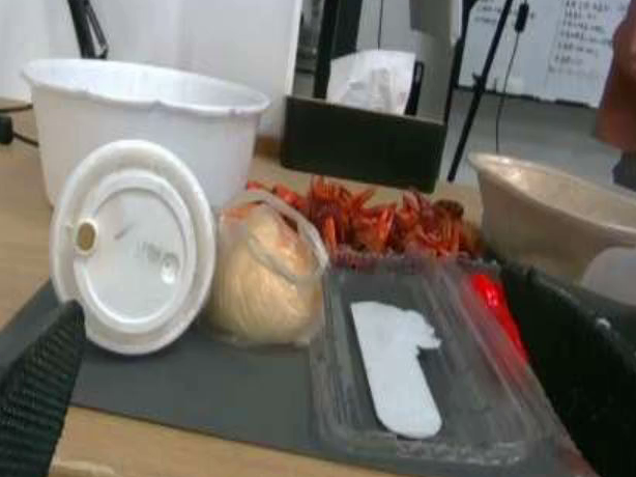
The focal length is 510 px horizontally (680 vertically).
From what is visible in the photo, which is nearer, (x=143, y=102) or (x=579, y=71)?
(x=143, y=102)

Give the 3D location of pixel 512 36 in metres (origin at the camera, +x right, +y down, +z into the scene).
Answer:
(0.910, -0.714, 2.562)

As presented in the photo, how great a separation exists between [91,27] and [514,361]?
0.60m

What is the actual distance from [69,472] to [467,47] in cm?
262.1

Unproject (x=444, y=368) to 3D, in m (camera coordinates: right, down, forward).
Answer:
(0.076, 0.060, 0.319)

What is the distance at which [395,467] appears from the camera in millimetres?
243

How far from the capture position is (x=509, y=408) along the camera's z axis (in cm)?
27.6

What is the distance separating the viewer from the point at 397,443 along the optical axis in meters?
0.24

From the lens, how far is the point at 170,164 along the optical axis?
26.5cm

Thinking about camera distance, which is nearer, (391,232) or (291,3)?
(391,232)

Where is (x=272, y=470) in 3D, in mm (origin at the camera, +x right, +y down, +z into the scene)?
(-20, 79, 226)

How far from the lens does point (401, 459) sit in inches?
9.77

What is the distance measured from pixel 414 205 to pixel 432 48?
88.15 inches

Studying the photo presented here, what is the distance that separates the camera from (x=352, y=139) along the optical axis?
0.72 meters

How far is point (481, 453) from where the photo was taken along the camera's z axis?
0.24m

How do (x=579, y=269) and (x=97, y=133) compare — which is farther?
(x=579, y=269)

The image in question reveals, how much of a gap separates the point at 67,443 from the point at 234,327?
0.11m

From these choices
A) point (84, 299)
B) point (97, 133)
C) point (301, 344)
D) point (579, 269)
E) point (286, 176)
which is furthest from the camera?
point (286, 176)

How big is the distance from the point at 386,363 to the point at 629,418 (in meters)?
0.23

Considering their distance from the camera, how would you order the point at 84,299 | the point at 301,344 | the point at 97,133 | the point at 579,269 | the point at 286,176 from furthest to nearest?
the point at 286,176 → the point at 579,269 → the point at 97,133 → the point at 301,344 → the point at 84,299

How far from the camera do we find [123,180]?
251 millimetres

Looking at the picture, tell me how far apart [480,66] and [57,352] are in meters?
2.72

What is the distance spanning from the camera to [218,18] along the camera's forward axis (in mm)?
746
